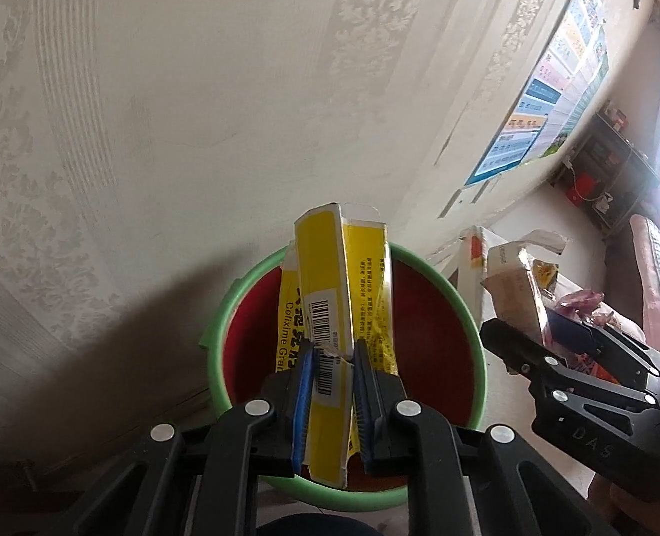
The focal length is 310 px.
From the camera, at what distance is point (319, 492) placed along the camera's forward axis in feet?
0.495

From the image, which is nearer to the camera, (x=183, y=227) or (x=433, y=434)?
(x=433, y=434)

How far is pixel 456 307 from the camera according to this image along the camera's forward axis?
283 millimetres

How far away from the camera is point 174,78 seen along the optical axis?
5.09 inches

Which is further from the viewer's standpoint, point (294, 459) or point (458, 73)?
point (458, 73)

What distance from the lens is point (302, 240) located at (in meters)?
0.131

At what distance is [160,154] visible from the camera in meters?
0.162

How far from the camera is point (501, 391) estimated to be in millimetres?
268

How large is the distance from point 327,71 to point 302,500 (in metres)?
0.291

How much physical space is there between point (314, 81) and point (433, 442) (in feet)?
0.726

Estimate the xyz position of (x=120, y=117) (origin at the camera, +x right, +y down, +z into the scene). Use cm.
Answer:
(-11.4, -8.3, 12.5)

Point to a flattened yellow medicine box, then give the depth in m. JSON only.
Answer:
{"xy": [323, 258], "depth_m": 0.125}

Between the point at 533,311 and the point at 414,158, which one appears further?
the point at 414,158

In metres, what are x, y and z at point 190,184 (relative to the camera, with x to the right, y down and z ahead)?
(-0.099, -0.060, 0.196)

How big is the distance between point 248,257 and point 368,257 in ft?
0.675

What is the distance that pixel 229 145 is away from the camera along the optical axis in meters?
0.194

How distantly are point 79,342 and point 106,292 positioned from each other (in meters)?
0.076

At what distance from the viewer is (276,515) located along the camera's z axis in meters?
0.485
